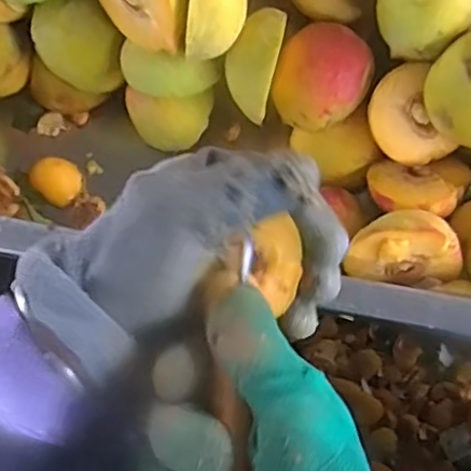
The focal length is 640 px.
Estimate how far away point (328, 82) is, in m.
0.394
